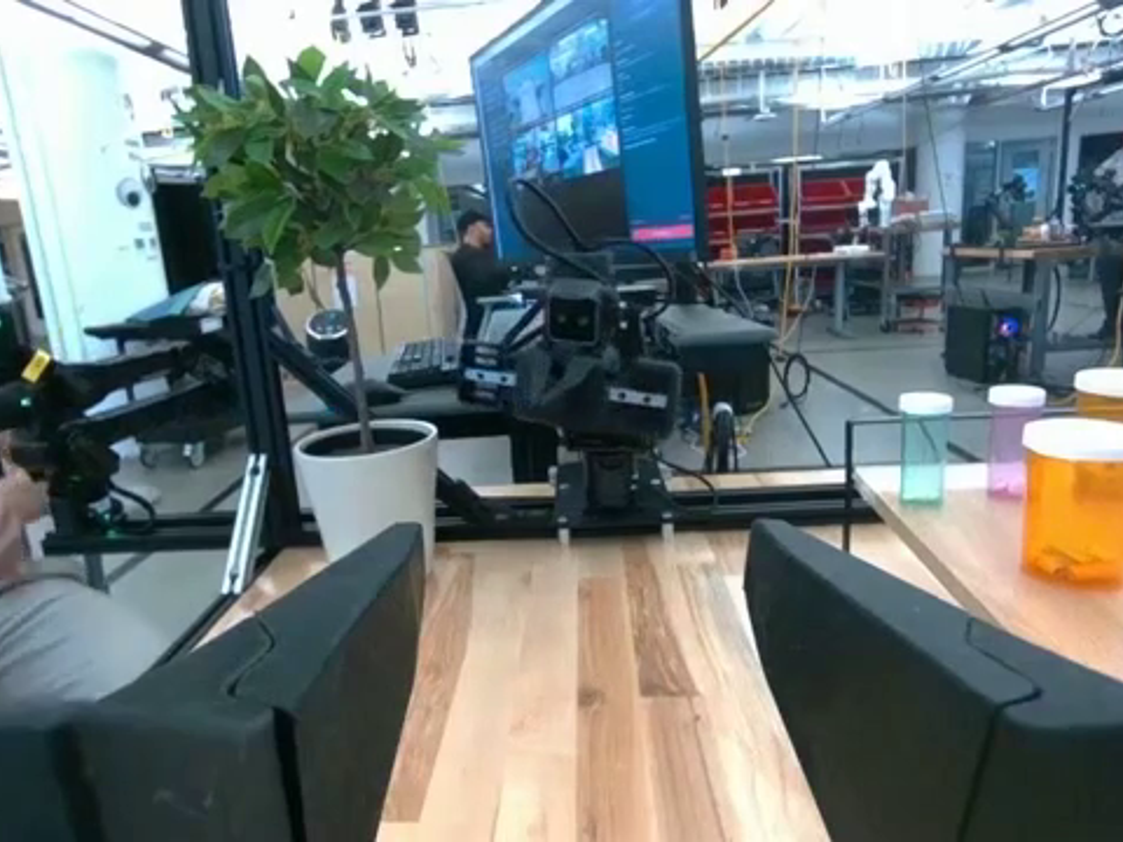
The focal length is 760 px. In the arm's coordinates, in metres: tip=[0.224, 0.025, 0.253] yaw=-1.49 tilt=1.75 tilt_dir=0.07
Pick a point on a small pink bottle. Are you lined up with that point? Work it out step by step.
Small pink bottle: at (1014, 401)
Where the gripper would land, going straight down: below the image
Offset right in the image ≈ 0.264 m
Offset up in the image ≈ 0.312 m
Image right, in the arm's axes = (cos(yaw), sin(yaw)) = (cos(-1.49), sin(-1.49)) = (0.081, -0.997)
Image up, in the arm's axes = (-sin(yaw), cos(yaw)) = (0.997, 0.081)
Move = offset right × image right + offset up × image up = 0.264 × (0.081, -0.997) + 0.312 × (0.997, 0.081) = (0.332, -0.238) m
Target = tip + move = (0.224, 0.025) + (0.332, -0.238) = (0.556, -0.213) m
Length of the move = √(0.332² + (-0.238)²) = 0.408 m
Lined up (within 0.02 m)? 0.408 ≥ 0.02, so no
